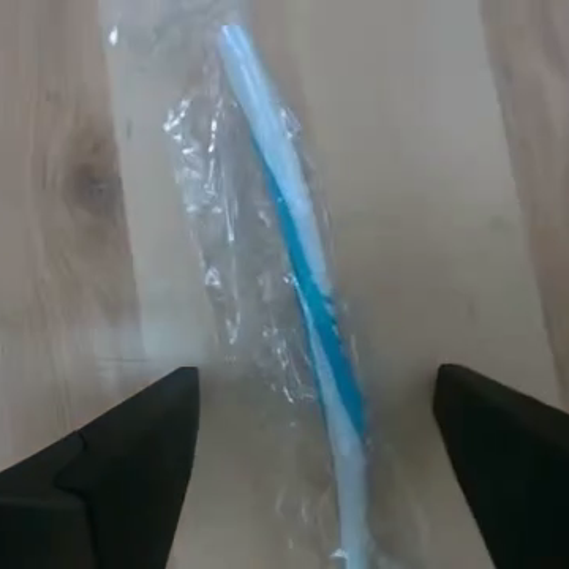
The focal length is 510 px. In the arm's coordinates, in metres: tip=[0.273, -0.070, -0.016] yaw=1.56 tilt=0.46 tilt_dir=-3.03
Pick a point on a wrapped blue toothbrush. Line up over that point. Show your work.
Wrapped blue toothbrush: pixel (299, 301)
Going straight down, the gripper lands at: (325, 378)
Gap right in the image: about -0.006 m
Gap up in the image: about 0.017 m
Image right, in the arm's axes = (cos(yaw), sin(yaw)) = (cos(1.56), sin(1.56)) = (0.011, 1.000)
Image up, in the arm's axes = (-sin(yaw), cos(yaw)) = (-1.000, 0.011)
Move = gap right * image right + gap up * image up = -0.006 * (0.011, 1.000) + 0.017 * (-1.000, 0.011) = (-0.017, -0.006) m
New position = tip + move = (0.273, -0.070) + (-0.017, -0.006) = (0.256, -0.076) m
Length of the move = sqrt((-0.017)^2 + (-0.006)^2) = 0.018 m
Lined up to begin with (within 0.02 m)? 0.018 < 0.02, so yes
